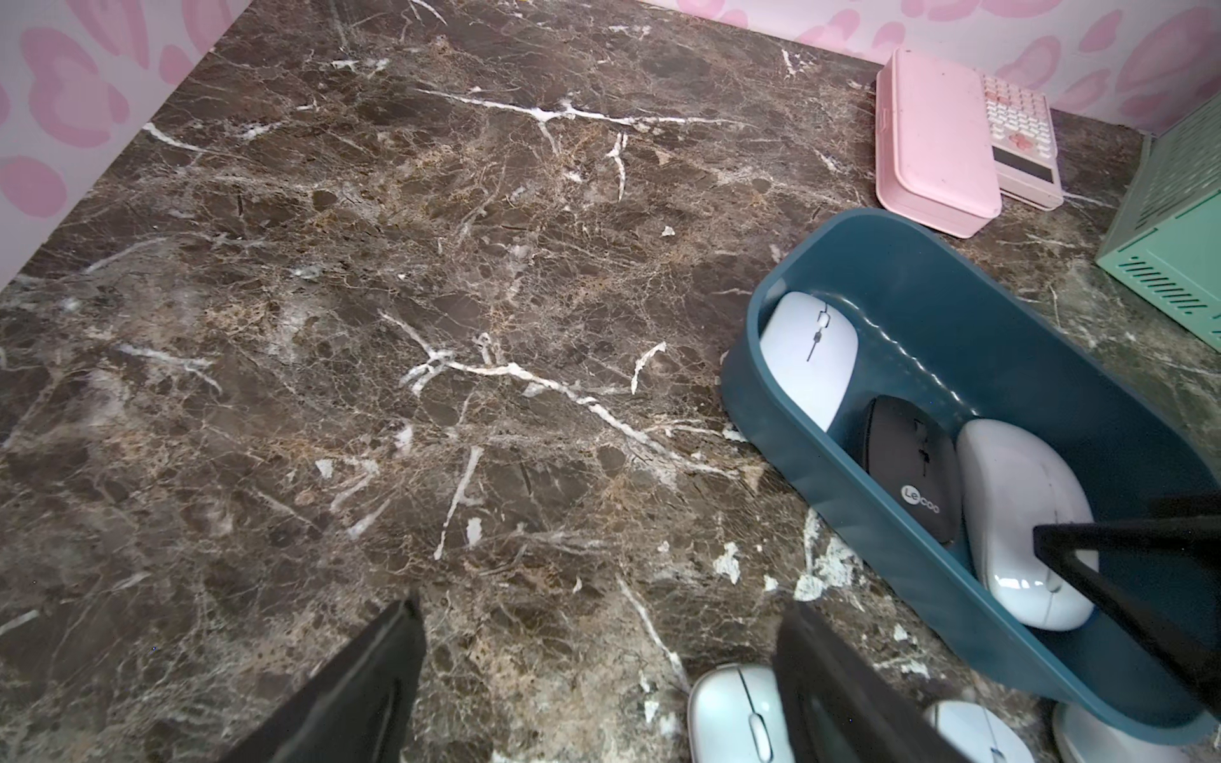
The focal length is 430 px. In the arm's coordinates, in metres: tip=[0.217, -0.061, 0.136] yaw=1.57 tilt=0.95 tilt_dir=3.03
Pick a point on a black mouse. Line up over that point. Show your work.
Black mouse: pixel (909, 462)
Where the gripper would land: (556, 617)
Gap right in the image ≈ 0.191 m
Gap up in the image ≈ 0.071 m
Image right, in the arm's axes = (cos(yaw), sin(yaw)) = (cos(1.57), sin(1.57)) = (0.001, 1.000)
Image up, in the arm's axes = (-sin(yaw), cos(yaw)) = (-1.000, 0.001)
Move = gap right × image right + gap up × image up = 0.191 × (0.001, 1.000) + 0.071 × (-1.000, 0.001) = (-0.071, 0.191) m
New position = tip + move = (0.217, -0.061) + (-0.071, 0.191) = (0.146, 0.130) m
Distance to move = √((-0.071)² + 0.191²) = 0.204 m
Already lined up (within 0.02 m)? 0.204 ≥ 0.02, so no
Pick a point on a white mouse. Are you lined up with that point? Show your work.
White mouse: pixel (807, 343)
Where the gripper would land: (556, 617)
Gap right in the image ≈ 0.146 m
Gap up in the image ≈ 0.139 m
Image right, in the arm's axes = (cos(yaw), sin(yaw)) = (cos(1.57), sin(1.57)) = (0.001, 1.000)
Image up, in the arm's axes = (-sin(yaw), cos(yaw)) = (-1.000, 0.001)
Move = gap right × image right + gap up × image up = 0.146 × (0.001, 1.000) + 0.139 × (-1.000, 0.001) = (-0.139, 0.146) m
New position = tip + move = (0.217, -0.061) + (-0.139, 0.146) = (0.078, 0.085) m
Distance to move = √((-0.139)² + 0.146²) = 0.202 m
Lined up (within 0.02 m)? 0.202 ≥ 0.02, so no
